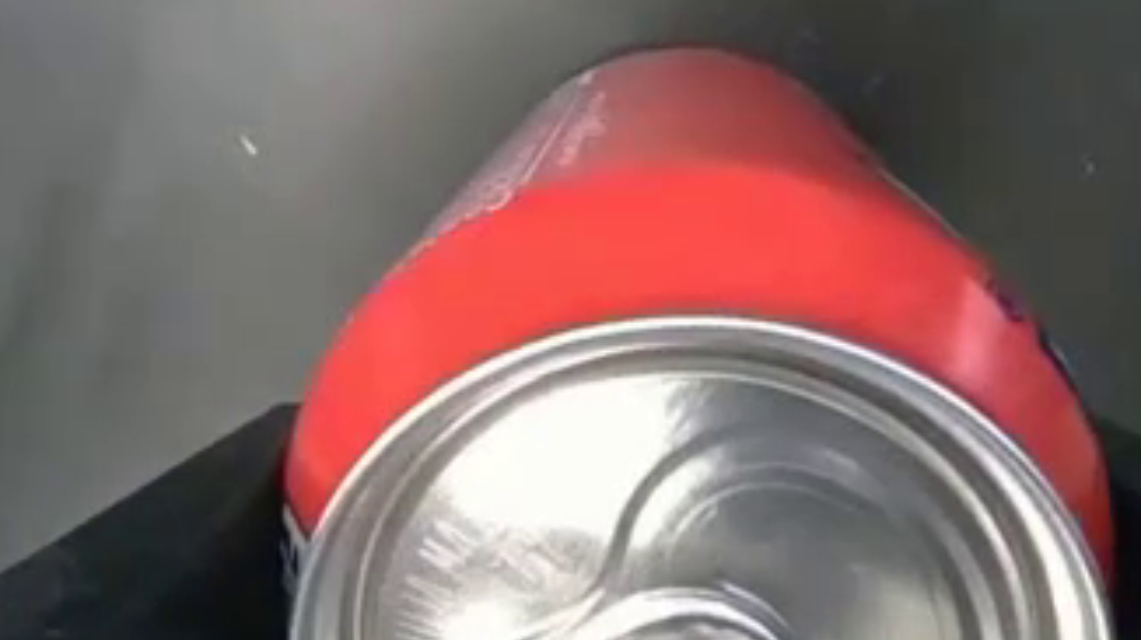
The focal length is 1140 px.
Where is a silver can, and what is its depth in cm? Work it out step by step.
Pixel: (701, 613)
Edge pixels: (299, 599), (1104, 599)
Size in pixels = 1104 - 299 = 805 px
True size ≈ 5.1 cm
Distance from the camera = focal length · true size / size in pixels = 1140 · 5.1 / 805 = 7.2 cm
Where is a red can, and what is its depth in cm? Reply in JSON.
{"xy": [684, 194], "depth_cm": 7.4}
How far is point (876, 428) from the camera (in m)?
0.070
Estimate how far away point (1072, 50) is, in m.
0.180
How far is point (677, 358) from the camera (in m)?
0.071
